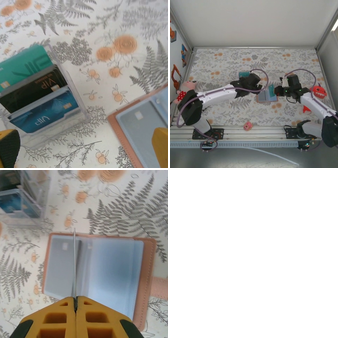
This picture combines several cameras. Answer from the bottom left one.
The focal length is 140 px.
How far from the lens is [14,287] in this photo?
0.897ft

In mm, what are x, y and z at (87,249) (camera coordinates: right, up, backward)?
(5, 6, -192)

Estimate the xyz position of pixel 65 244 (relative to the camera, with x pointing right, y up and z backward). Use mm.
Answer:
(-28, 14, -205)

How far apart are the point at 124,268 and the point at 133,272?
1.0cm

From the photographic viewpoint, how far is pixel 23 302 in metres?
0.258

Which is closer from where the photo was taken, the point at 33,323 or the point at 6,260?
the point at 33,323

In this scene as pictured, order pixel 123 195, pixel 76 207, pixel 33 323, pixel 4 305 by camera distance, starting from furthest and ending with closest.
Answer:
1. pixel 4 305
2. pixel 76 207
3. pixel 123 195
4. pixel 33 323

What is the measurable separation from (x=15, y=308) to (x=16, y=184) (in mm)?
230

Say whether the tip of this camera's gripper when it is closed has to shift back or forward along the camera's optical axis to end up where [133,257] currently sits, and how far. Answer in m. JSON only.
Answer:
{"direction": "forward", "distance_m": 0.068}

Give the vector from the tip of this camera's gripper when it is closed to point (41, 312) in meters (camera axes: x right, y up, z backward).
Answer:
(-0.017, 0.004, 0.024)

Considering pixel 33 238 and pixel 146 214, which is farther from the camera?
pixel 33 238

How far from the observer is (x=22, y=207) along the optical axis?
209 mm

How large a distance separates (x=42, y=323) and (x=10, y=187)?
0.822ft

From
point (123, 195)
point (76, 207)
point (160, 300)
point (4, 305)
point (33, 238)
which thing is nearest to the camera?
point (160, 300)

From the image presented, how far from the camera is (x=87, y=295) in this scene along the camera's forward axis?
187mm

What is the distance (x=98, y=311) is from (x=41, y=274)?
18.8 cm

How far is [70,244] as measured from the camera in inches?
7.92

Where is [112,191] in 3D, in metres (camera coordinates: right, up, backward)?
(0.038, 0.084, -0.188)

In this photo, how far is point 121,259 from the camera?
17.0 centimetres

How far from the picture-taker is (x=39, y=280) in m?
0.241

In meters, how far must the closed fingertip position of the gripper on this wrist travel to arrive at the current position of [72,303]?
0.014

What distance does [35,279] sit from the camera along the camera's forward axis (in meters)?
0.247

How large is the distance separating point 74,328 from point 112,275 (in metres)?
0.122

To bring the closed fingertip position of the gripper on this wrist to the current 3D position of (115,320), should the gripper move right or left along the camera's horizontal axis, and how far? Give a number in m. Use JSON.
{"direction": "right", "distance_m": 0.020}

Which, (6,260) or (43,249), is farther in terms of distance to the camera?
(6,260)

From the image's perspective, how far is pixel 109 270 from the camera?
0.175m

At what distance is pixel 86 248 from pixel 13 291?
0.190m
